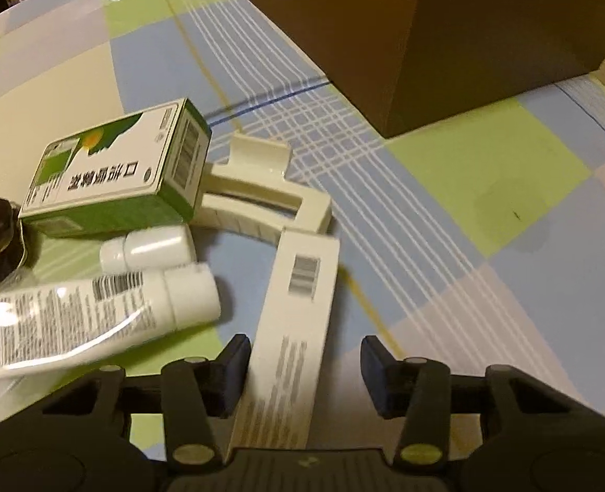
> Need depth of the cream plastic holder at (260, 193) from the camera. (in inches) Format: JSON
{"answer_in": 7.8}
> Need depth of the green-and-white carton at (119, 178) from the camera. (in inches) Format: JSON
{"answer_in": 6.5}
> Need depth of the small white bottle at (146, 248) from the camera. (in inches) Format: JSON
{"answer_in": 7.0}
> Need depth of the white tube at (82, 320) from the camera. (in inches) Format: JSON
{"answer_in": 5.9}
